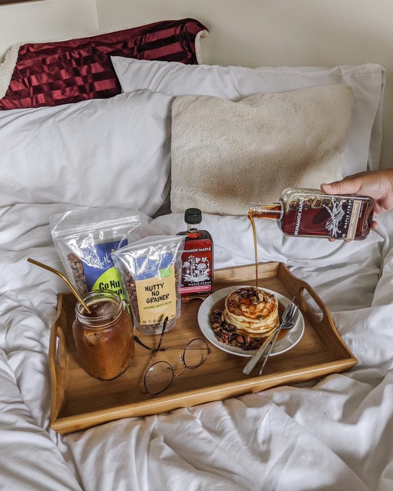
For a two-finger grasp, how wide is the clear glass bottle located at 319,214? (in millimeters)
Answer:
78 mm
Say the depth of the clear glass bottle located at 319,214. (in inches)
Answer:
42.5 in
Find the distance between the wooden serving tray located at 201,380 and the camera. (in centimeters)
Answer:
101.8 cm
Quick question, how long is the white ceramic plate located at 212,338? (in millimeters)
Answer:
182 mm
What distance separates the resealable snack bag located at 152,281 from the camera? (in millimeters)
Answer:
1051 mm
